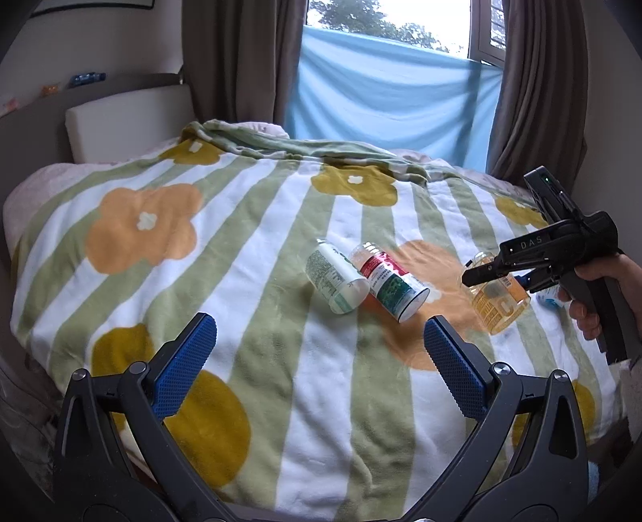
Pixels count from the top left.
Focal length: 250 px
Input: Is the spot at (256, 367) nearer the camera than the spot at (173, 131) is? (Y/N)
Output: Y.
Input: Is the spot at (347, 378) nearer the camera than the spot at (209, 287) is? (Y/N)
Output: Y.
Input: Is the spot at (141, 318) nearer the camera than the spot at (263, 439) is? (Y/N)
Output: N.
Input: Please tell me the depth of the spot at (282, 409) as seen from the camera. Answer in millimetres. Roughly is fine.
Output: 212 millimeters, roughly.
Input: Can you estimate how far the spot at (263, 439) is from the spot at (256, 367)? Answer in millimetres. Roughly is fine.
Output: approx 85 millimeters
